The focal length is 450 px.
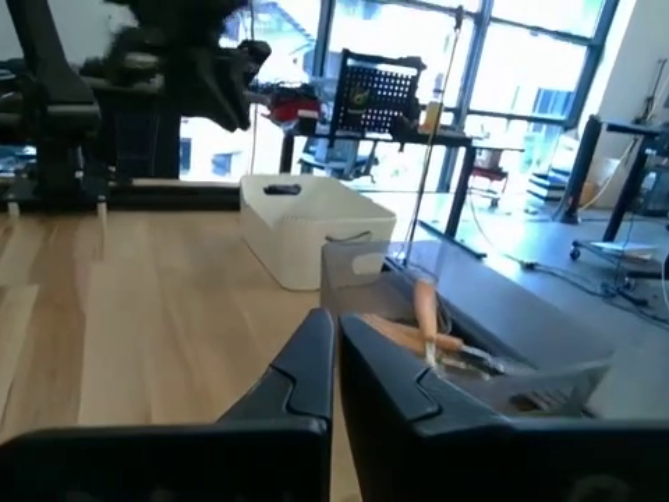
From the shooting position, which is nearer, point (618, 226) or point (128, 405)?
point (128, 405)

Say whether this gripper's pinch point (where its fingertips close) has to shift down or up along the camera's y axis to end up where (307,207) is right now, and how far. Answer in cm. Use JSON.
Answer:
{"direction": "up", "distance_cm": 8.1}

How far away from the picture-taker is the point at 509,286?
38.2 cm

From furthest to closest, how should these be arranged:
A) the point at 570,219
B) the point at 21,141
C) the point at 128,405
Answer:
the point at 570,219, the point at 21,141, the point at 128,405

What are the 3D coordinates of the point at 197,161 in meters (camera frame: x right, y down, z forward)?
(-1.028, -0.671, 3.315)

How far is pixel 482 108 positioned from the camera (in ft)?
14.643

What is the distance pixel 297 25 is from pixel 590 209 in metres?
3.230

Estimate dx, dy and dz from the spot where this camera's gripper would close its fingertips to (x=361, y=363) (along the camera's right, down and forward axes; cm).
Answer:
(0.2, 0.1, -3.1)

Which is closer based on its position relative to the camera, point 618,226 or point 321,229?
point 321,229

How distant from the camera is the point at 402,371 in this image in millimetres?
74

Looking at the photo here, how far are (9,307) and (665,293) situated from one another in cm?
341.4

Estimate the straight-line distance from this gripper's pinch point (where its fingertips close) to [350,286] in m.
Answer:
0.310

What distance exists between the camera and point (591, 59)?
4.718 metres

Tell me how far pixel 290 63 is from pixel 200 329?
344.6 centimetres

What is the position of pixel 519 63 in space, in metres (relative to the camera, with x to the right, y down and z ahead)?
(1.748, -1.786, 4.437)

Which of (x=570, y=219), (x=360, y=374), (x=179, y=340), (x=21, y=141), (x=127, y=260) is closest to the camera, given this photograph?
(x=360, y=374)

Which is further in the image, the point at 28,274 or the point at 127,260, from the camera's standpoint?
the point at 127,260

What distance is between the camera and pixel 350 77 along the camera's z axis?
222.3cm

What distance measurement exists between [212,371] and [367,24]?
12.524 feet

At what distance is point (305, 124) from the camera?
2366 millimetres

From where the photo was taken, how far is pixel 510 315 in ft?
1.251

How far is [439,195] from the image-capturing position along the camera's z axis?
3.931 meters

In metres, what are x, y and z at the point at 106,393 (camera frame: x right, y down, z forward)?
(-0.155, 0.097, 0.296)

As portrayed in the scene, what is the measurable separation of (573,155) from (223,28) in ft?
16.622

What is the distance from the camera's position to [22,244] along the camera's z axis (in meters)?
0.480

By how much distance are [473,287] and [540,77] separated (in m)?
4.887

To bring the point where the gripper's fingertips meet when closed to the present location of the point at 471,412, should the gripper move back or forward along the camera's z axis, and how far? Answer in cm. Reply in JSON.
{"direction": "back", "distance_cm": 4.7}
